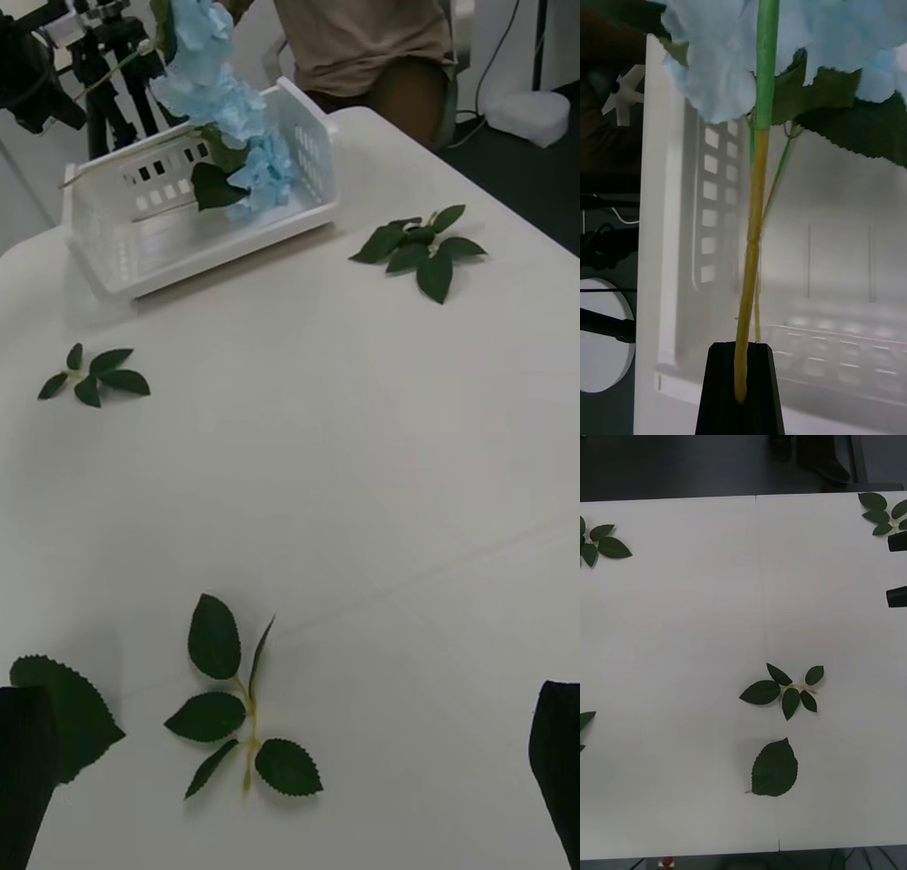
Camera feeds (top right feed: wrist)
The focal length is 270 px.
<question>Tell me whether the spot at x=689, y=228 is closer to the camera than the spot at x=641, y=280.</question>
<answer>Yes</answer>
<question>Straight-line distance, the spot at x=808, y=261 to the spot at x=813, y=240? Measure in millimeters.</question>
<answer>22 mm</answer>
<question>distance camera the spot at x=655, y=66
Measure in millimeters.</question>
<answer>383 mm</answer>
